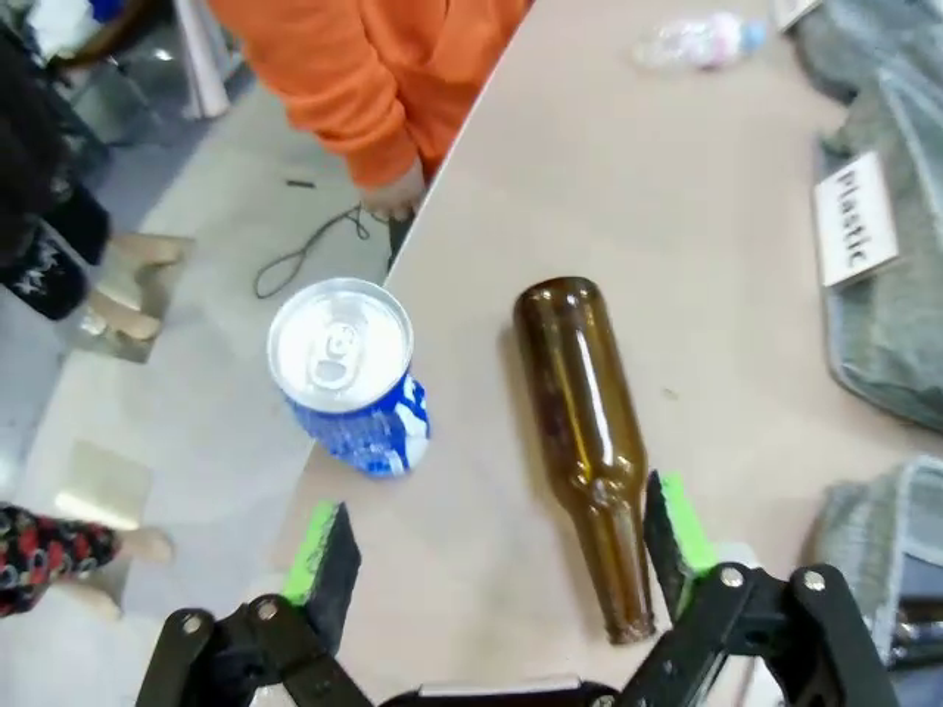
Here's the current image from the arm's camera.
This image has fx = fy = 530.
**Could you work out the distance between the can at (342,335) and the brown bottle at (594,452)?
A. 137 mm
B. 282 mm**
A. 137 mm

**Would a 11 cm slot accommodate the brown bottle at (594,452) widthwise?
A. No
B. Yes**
B. Yes

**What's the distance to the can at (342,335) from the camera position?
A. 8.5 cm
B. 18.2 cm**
B. 18.2 cm

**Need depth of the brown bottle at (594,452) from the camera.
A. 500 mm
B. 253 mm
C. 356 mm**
B. 253 mm

